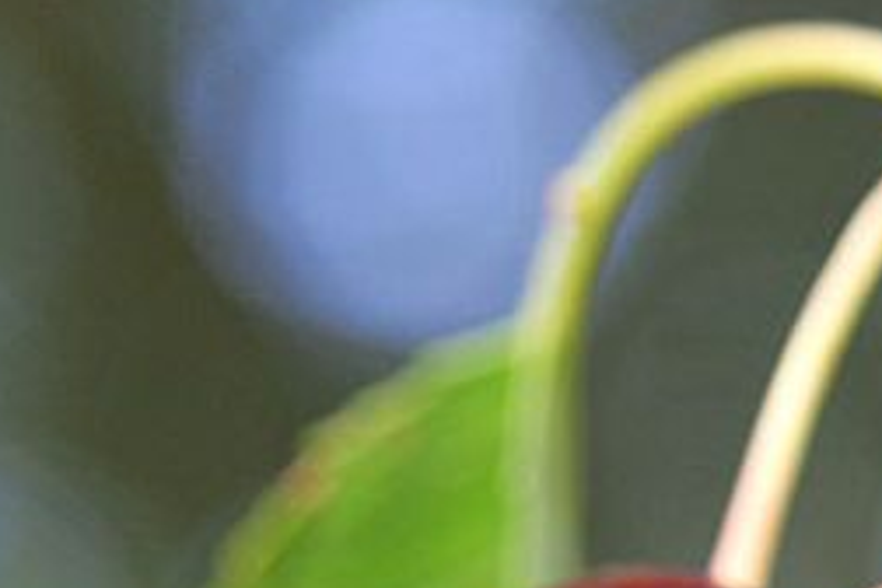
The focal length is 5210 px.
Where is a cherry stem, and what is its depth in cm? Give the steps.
Pixel: (607, 201)
Opposite edges: (509, 558), (817, 26)
Size in pixels = sqrt((817 - 509)**2 + (558 - 26)**2) = 615 px
Physical size ~ 2.7 cm
Depth = focal length * physical size / size in pixels = 5210 * 2.7 / 615 = 22.9 cm
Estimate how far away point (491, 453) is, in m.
0.259
